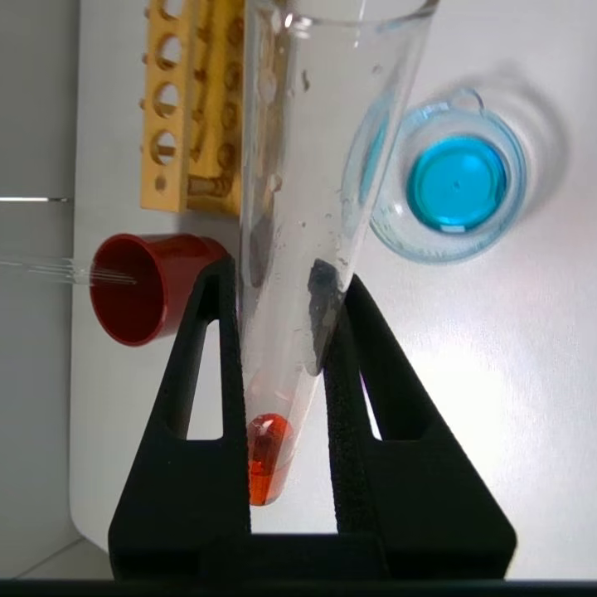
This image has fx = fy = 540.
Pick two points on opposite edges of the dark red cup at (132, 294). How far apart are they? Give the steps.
Real size ≈ 8.9 cm
Edge pixels: (107, 332), (173, 235)
Apparent size = √((173 − 107)² + (332 − 235)²) = 117 px
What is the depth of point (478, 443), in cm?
34.2
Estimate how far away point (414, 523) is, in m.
0.07
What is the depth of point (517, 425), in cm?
32.5
